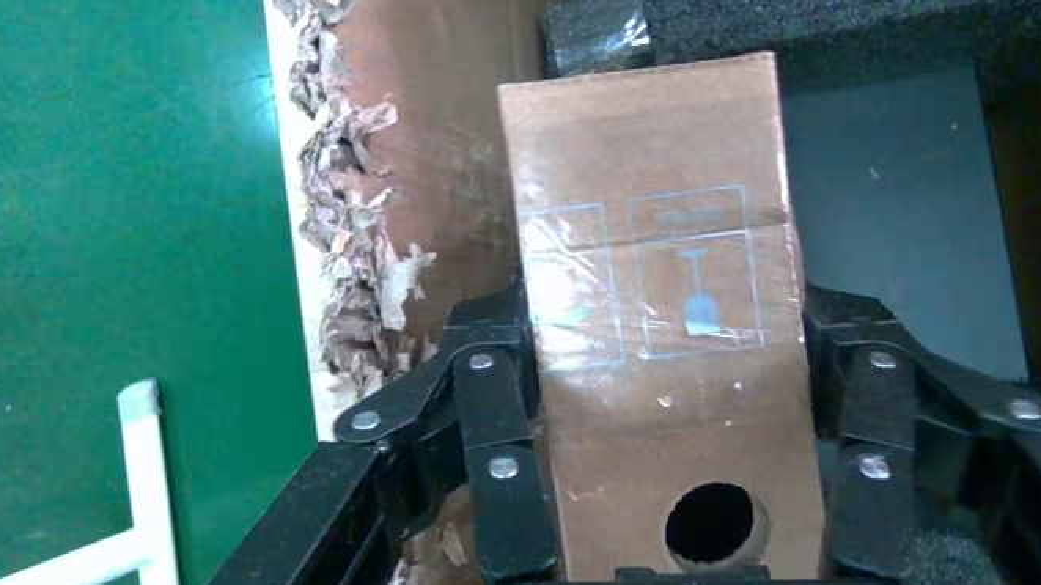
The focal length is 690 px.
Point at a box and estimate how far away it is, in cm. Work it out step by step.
Location: (659, 321)
Edges: (538, 346), (799, 314)
Size in the image = sqrt((799 - 538)**2 + (346 - 314)**2) = 263 px
Physical size ~ 5.3 cm
Depth = focal length * physical size / size in the image = 690 * 5.3 / 263 = 13.9 cm
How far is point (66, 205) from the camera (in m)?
0.41
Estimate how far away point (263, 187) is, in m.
0.39
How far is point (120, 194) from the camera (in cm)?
40.4
